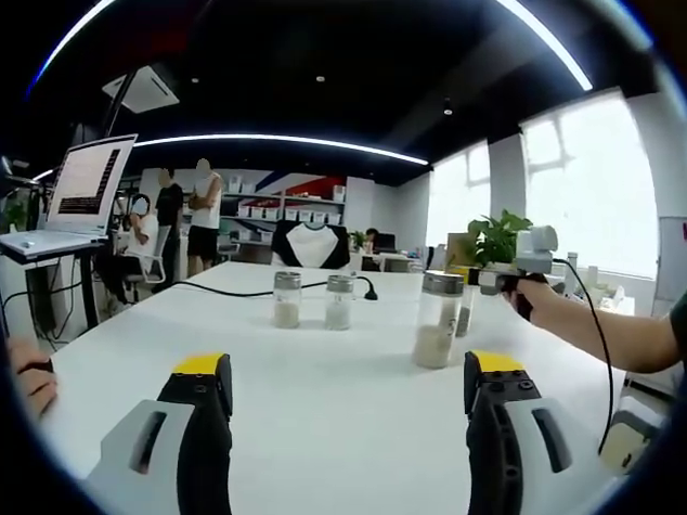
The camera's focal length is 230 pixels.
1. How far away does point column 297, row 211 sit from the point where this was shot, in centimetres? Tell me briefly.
About 495.3cm.
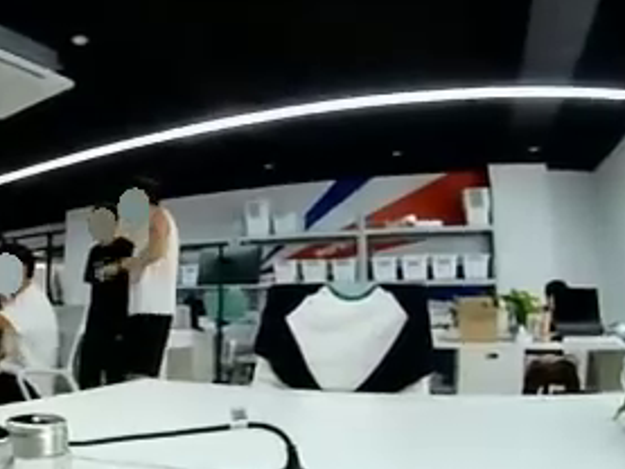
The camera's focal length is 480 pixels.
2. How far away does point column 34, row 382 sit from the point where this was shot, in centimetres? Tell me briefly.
About 181.8cm.
